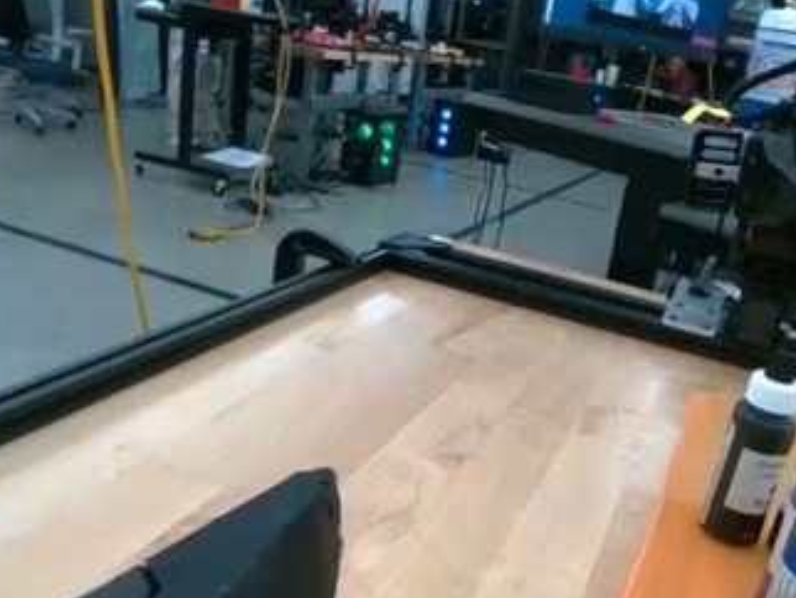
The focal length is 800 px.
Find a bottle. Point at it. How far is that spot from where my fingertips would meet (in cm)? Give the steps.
Where the fingertips would meet: at (567, 483), depth ~ 11.0 cm
Bottle: at (765, 423), depth ~ 41.5 cm
Forward = object depth - fingertip depth = 41.5 - 11.0 = 30.5 cm
Right of the fingertips ~ 13.1 cm
Down from the fingertips ~ 2.2 cm
Distance = sqrt(forward**2 + right**2 + down**2) = sqrt(30.5**2 + 13.1**2 + 2.2**2) = 33.3 cm
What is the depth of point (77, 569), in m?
0.334
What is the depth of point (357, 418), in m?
0.504
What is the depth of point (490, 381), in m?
0.594
